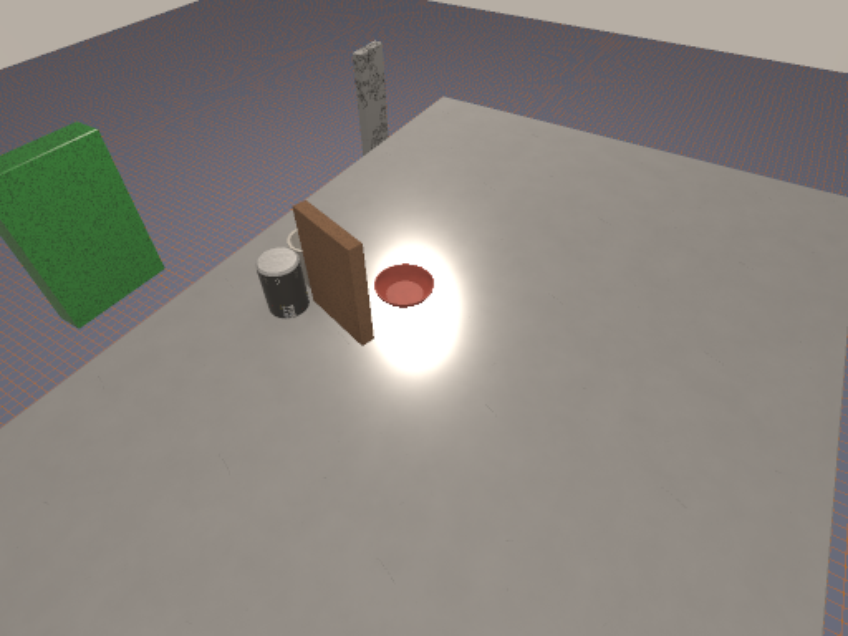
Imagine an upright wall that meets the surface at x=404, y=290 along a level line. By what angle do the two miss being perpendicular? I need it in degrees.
0 deg.
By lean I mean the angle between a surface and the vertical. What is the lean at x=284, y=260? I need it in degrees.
88 deg.
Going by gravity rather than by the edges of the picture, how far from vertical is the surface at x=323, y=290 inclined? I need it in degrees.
0 deg.
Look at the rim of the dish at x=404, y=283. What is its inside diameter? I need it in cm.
11 cm.
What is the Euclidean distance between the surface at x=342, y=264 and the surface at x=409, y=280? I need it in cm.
24 cm.
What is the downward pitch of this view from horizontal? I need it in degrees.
46 deg.
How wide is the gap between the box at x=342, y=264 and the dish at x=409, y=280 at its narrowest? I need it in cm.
6 cm.
